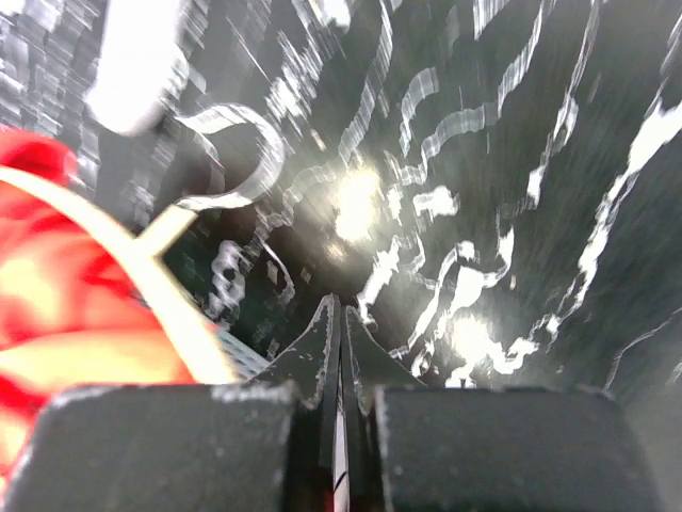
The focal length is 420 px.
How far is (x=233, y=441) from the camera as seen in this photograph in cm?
3.6

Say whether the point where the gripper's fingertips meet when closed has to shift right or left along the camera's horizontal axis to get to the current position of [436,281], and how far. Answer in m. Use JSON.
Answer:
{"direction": "right", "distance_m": 0.053}

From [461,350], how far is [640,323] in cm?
8.7

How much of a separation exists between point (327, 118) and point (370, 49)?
4.5 cm

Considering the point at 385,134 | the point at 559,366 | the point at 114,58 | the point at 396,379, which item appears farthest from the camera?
the point at 114,58

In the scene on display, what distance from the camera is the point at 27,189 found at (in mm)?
202

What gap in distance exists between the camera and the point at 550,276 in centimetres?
21.1

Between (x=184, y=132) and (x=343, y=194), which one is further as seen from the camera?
(x=184, y=132)

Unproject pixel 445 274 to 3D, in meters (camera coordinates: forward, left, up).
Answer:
(0.232, -0.056, -0.008)

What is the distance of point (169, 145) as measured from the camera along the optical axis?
0.983 ft

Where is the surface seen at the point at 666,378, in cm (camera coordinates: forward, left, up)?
(19.6, -15.3, -5.6)

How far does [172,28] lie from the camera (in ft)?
0.913

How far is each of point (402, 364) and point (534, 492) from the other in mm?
61

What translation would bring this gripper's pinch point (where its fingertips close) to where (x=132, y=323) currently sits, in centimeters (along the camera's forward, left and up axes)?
(2.3, 8.7, -0.7)

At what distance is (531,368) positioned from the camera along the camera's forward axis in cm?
22.0

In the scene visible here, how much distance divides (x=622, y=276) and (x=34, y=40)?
0.459 meters

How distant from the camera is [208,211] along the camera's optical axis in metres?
0.292

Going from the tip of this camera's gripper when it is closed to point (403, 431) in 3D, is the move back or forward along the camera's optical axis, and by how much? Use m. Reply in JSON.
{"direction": "back", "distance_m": 0.109}

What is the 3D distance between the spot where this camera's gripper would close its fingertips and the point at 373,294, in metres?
0.103

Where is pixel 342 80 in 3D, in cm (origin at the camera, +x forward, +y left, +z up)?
(24.4, 0.2, 10.5)

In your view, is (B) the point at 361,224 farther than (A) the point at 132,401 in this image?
Yes

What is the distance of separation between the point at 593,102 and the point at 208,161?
0.231 meters

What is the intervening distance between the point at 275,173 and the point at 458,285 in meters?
0.133

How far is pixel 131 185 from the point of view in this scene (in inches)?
12.54

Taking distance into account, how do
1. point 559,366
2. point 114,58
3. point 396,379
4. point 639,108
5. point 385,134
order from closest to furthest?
point 396,379
point 639,108
point 559,366
point 385,134
point 114,58

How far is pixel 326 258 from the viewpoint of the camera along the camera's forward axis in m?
0.260

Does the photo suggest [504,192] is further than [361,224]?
No
